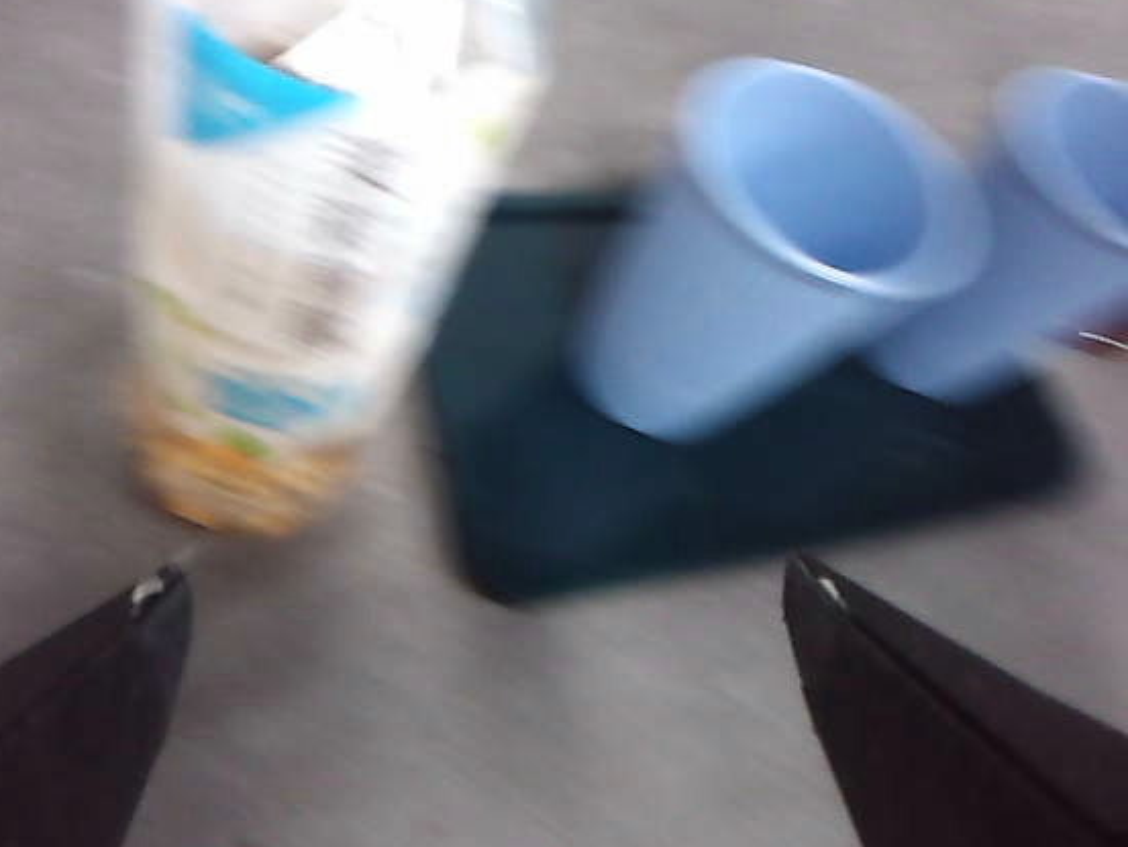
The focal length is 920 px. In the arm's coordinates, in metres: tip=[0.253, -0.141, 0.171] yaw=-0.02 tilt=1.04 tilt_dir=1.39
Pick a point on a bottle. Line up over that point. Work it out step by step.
Bottle: pixel (337, 41)
Spot straight below the gripper: (343, 832)
Error right in the picture ≈ -0.031 m
Error up in the picture ≈ 0.069 m
Picture right, in the arm's axes = (cos(yaw), sin(yaw)) = (cos(-0.02), sin(-0.02)) = (1.000, -0.020)
Picture up, in the arm's axes = (-sin(yaw), cos(yaw)) = (0.020, 1.000)
Move = error right × picture right + error up × picture up = -0.031 × (1.000, -0.020) + 0.069 × (0.020, 1.000) = (-0.030, 0.070) m
Target = tip + move = (0.253, -0.141) + (-0.030, 0.070) = (0.223, -0.071) m
Length of the move = √((-0.030)² + 0.070²) = 0.076 m
Lined up to begin with (within 0.02 m)? 0.076 ≥ 0.02, so no
